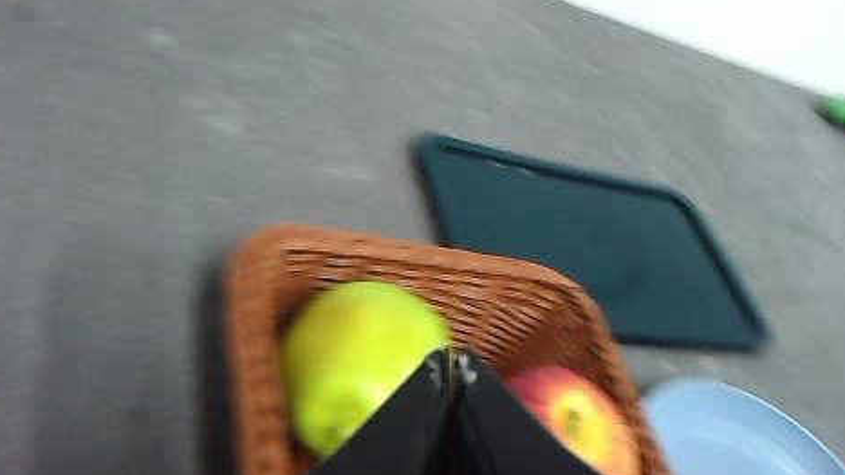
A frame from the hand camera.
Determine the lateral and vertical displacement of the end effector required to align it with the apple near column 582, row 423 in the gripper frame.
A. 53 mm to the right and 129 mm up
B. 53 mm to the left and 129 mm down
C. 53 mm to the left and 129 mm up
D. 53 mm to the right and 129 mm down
D.
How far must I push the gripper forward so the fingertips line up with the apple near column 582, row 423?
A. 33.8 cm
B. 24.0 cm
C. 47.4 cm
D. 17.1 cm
D.
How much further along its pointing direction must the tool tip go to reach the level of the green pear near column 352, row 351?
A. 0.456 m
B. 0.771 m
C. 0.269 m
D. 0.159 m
D.
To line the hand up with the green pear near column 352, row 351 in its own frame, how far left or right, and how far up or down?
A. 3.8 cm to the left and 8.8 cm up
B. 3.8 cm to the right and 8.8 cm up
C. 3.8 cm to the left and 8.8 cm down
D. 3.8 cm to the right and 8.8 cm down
C.
